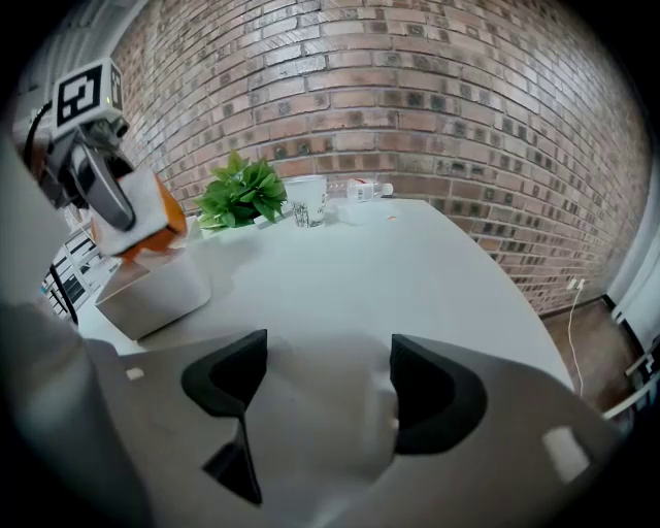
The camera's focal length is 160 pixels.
I'd like to know the width of the white container at (x=305, y=191). Don't use digits.
six centimetres
Do you think the white container at (x=305, y=191) or the potted plant is closer to the camera?
the white container
